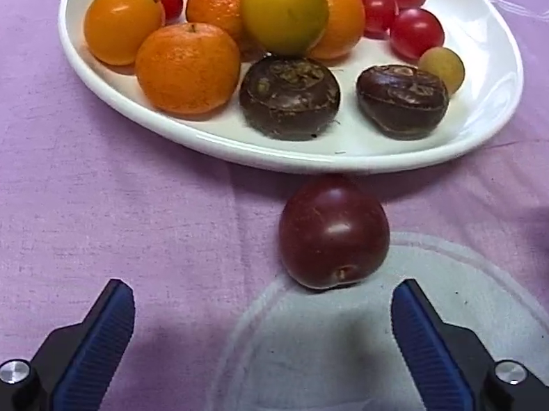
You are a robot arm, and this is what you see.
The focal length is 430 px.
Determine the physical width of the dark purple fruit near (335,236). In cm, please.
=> Around 3.7 centimeters across.
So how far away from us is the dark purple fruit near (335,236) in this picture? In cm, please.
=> About 13.3 centimeters.
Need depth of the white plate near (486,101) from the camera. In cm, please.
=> Estimated at 19.5 centimeters.
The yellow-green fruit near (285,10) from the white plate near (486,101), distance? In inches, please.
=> Approximately 4.5 inches.
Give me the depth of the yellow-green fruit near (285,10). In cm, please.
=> 16.3 centimeters, roughly.
